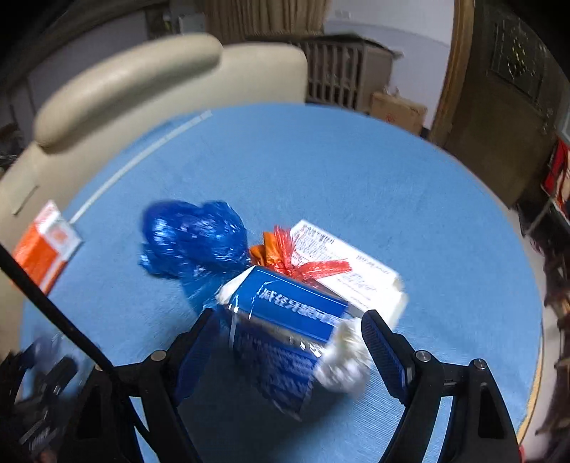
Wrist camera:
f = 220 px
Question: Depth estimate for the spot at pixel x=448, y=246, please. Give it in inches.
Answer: 8.0 in.

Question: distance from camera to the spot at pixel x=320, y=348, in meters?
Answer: 0.112 m.

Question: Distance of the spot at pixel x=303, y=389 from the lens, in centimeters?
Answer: 11.0 cm.

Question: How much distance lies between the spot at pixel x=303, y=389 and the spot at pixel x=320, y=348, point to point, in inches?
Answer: 1.1 in.

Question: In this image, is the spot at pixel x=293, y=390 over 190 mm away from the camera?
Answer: No.

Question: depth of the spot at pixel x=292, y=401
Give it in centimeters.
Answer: 11.3 cm.

